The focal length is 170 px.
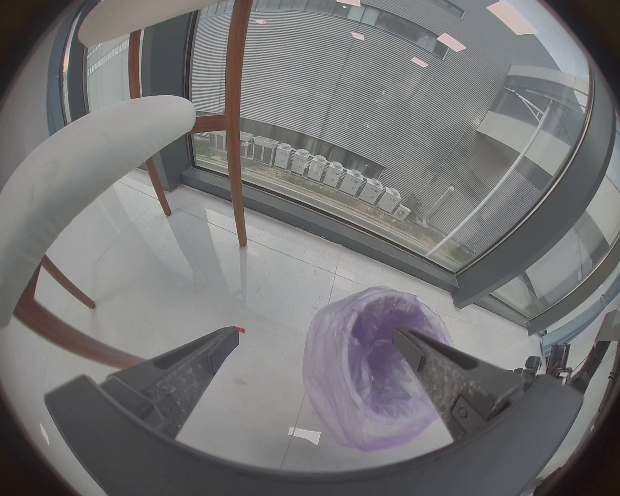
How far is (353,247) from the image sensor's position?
2.158ft

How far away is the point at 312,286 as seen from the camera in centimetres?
52.5

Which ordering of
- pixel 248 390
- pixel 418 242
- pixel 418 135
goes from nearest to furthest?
pixel 248 390 → pixel 418 135 → pixel 418 242

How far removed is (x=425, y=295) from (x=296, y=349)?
1.925ft

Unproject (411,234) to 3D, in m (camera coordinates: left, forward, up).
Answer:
(-0.418, 0.626, 0.055)

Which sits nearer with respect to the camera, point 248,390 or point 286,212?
point 248,390

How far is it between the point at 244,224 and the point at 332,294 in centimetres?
34.7

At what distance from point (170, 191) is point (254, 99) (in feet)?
1.69

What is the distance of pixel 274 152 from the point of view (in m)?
0.54

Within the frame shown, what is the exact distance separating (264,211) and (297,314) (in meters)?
0.40

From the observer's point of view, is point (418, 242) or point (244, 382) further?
point (418, 242)

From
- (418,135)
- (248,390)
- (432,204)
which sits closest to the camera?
(248,390)

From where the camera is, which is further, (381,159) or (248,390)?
(381,159)

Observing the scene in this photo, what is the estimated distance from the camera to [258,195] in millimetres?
633

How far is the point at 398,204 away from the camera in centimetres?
55.3

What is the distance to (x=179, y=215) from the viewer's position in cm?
53.7

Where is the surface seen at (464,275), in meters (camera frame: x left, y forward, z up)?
(-0.751, 0.635, -0.135)

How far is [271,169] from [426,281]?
0.82 metres

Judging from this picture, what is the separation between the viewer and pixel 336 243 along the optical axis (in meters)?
0.66

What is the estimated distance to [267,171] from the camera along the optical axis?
1.970 feet

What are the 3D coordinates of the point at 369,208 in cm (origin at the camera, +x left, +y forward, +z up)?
(-22.4, 60.4, 14.9)

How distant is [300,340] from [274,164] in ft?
1.93

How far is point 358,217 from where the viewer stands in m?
0.65
